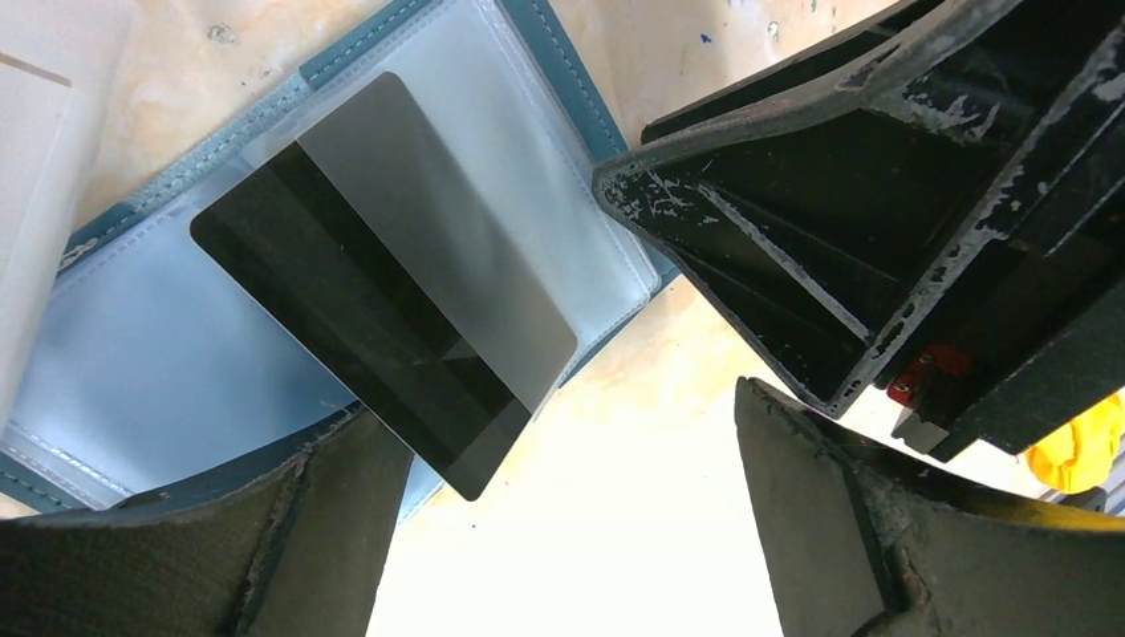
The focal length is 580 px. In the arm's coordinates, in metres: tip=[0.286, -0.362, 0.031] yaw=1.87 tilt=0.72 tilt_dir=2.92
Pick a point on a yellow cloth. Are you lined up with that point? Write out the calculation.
Yellow cloth: pixel (1072, 457)
Going straight down, the gripper lands at: (559, 381)
Offset right in the image ≈ 0.244 m
Offset up in the image ≈ -0.069 m
Image right, in the arm's axes = (cos(yaw), sin(yaw)) = (cos(1.87), sin(1.87)) = (-0.295, 0.956)
Image up, in the arm's axes = (-sin(yaw), cos(yaw)) = (-0.956, -0.295)
Move = offset right * image right + offset up * image up = 0.244 * (-0.295, 0.956) + (-0.069) * (-0.956, -0.295) = (-0.006, 0.254) m
New position = tip + move = (0.286, -0.362) + (-0.006, 0.254) = (0.280, -0.108) m
Distance to move = sqrt((-0.006)^2 + 0.254^2) = 0.254 m
Lined up (within 0.02 m)? 0.254 >= 0.02, so no
